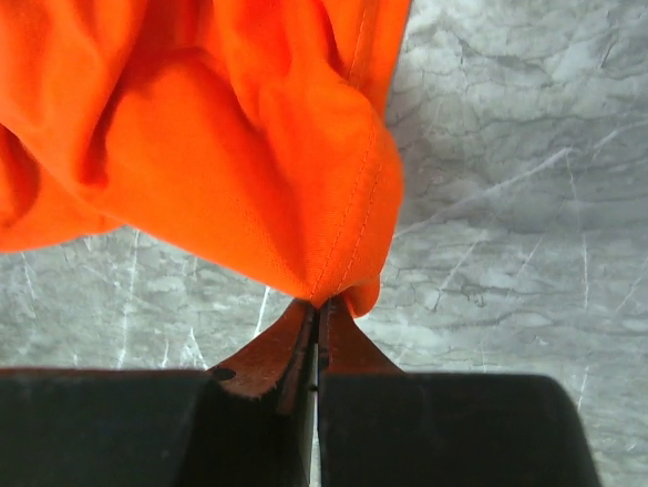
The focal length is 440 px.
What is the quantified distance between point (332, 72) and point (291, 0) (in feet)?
0.090

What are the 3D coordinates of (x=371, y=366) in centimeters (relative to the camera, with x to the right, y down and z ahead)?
(0.9, 2.2, 7.9)

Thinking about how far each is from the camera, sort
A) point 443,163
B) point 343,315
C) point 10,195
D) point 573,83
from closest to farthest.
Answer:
point 343,315 < point 573,83 < point 443,163 < point 10,195

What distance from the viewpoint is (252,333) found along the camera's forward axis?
24.3cm

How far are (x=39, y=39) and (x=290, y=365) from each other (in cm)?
16.4

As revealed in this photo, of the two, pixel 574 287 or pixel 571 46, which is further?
pixel 574 287

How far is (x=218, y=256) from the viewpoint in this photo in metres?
0.166

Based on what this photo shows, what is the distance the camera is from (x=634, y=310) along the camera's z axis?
0.553ft

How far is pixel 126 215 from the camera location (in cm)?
18.6

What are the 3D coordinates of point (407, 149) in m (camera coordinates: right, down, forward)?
(0.032, -0.036, 0.164)

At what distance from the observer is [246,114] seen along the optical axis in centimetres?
16.6

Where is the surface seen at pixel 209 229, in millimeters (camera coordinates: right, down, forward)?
(-43, -5, 167)

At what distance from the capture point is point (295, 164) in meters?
0.158

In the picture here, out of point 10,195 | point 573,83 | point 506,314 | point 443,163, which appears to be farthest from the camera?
point 10,195

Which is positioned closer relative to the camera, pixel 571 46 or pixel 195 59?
pixel 571 46

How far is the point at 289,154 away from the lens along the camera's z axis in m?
0.160

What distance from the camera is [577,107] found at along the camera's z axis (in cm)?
14.0

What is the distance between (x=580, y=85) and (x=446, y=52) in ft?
0.145

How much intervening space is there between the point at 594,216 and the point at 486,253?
1.61 inches

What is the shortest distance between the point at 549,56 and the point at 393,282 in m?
0.107

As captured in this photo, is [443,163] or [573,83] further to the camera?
[443,163]

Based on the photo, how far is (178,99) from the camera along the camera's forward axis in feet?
0.550

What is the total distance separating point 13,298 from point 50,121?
7.10 inches
